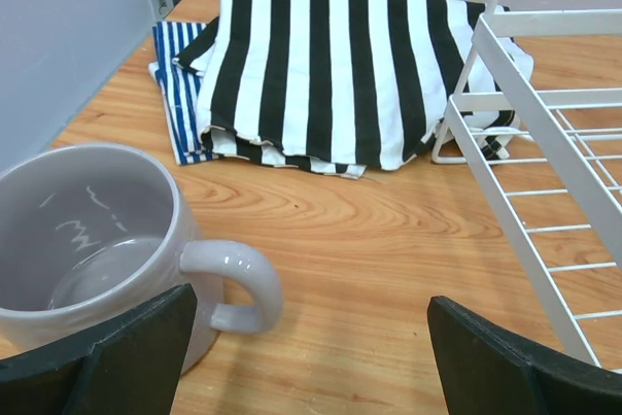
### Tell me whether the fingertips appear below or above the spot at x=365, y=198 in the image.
below

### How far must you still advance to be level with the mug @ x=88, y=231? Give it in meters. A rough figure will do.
0.07 meters

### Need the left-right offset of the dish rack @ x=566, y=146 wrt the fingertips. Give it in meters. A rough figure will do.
0.11 meters right

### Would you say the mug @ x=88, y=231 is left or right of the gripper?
left

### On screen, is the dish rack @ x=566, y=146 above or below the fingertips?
above

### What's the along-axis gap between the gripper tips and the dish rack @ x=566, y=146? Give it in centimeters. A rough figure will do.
6 centimeters

